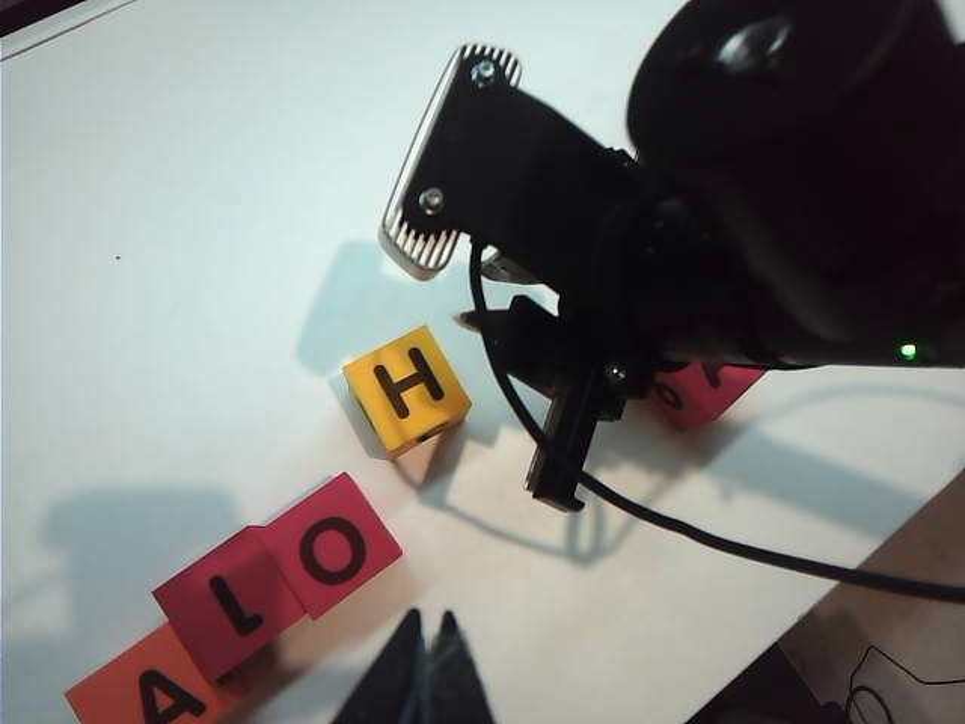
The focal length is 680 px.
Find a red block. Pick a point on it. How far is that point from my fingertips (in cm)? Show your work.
Where the fingertips would meet: pixel (428, 638), depth: about 9.5 cm
Red block: pixel (329, 543), depth: about 33.4 cm
Forward = object depth - fingertip depth = 33.4 - 9.5 = 23.9 cm
Right of the fingertips: about -7.2 cm
Down from the fingertips: about 5.0 cm
Distance = sqrt(forward^2 + right^2 + down^2) = sqrt(23.9^2 + (-7.2)^2 + 5.0^2) = 25.5 cm
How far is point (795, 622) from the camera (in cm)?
39.9
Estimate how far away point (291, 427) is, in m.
0.39
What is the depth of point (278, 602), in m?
0.33
